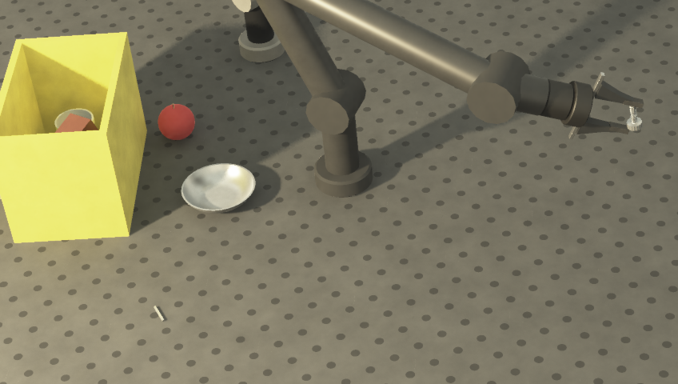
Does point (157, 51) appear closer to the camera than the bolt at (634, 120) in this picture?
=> no
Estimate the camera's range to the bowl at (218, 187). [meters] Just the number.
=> 2.68
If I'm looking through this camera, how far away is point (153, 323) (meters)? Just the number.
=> 2.43
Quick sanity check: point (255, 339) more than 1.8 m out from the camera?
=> yes
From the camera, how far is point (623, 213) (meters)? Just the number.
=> 2.54
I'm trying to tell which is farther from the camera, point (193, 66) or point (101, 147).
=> point (193, 66)
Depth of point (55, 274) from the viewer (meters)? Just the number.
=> 2.54
